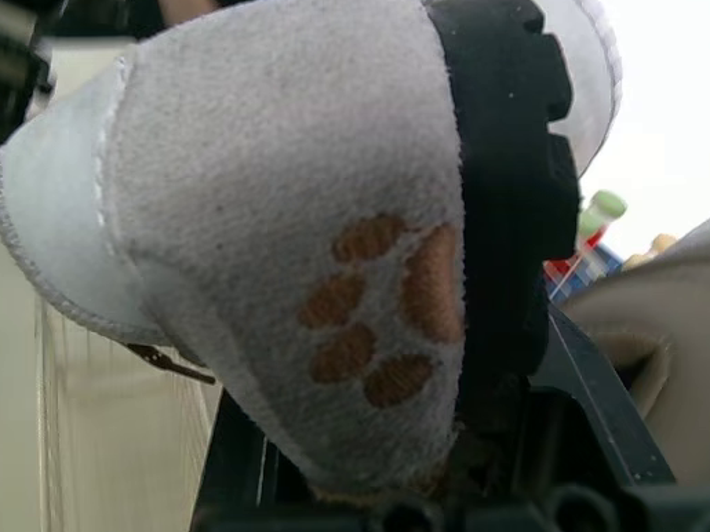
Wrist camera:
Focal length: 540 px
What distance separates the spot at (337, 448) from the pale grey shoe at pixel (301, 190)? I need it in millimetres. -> Close to 29mm.
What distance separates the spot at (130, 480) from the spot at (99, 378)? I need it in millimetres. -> Close to 79mm.
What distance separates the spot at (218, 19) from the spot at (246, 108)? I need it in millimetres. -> Close to 13mm.
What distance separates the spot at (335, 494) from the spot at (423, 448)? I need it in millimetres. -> Close to 12mm.
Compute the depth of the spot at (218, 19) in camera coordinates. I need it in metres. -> The depth is 0.060m.
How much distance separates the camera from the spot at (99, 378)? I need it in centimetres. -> I'd say 38.3cm.
